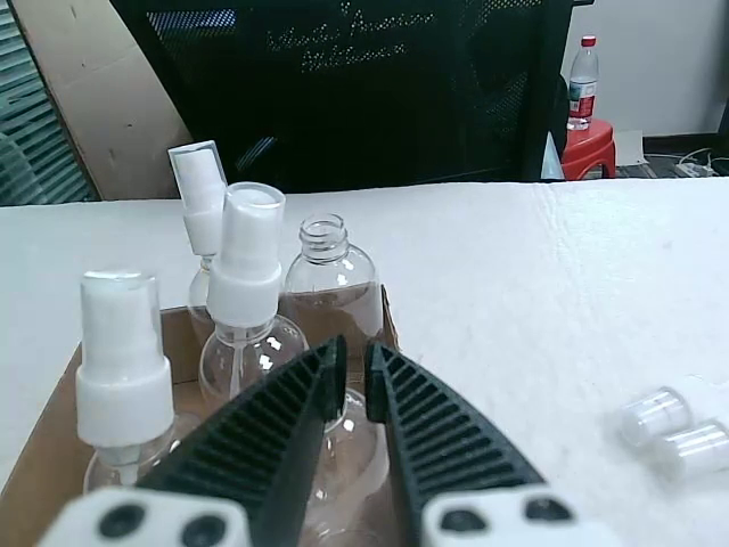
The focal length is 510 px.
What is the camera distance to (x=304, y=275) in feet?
0.726

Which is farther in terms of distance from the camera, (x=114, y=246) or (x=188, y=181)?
(x=114, y=246)

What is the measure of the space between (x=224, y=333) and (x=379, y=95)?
497mm

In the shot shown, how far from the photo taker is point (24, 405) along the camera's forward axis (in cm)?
31.5

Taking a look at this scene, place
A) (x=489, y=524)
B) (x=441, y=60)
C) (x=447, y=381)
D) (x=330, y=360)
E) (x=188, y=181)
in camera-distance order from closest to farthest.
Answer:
1. (x=489, y=524)
2. (x=330, y=360)
3. (x=188, y=181)
4. (x=447, y=381)
5. (x=441, y=60)

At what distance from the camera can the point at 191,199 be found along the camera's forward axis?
19.6 centimetres

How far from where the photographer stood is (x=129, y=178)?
1572 millimetres

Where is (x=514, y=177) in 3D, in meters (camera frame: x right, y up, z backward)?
(0.195, 0.135, -0.715)

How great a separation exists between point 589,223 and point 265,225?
335 millimetres

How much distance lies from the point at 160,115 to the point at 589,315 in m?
1.734

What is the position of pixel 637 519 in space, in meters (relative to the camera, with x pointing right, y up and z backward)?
(0.117, -0.109, -0.229)

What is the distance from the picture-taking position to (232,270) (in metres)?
0.167

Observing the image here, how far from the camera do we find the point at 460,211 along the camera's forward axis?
0.456 meters

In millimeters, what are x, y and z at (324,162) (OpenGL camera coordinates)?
(-68, 151, -691)

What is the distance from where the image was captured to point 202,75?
2.058 feet

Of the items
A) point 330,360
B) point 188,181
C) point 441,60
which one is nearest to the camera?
point 330,360

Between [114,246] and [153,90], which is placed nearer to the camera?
[114,246]

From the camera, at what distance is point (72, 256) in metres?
0.454

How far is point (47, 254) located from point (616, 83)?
7.172 feet

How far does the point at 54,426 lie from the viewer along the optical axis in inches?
9.39

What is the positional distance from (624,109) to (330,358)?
2373mm

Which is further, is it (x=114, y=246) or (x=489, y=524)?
(x=114, y=246)

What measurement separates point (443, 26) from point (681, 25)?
1904mm
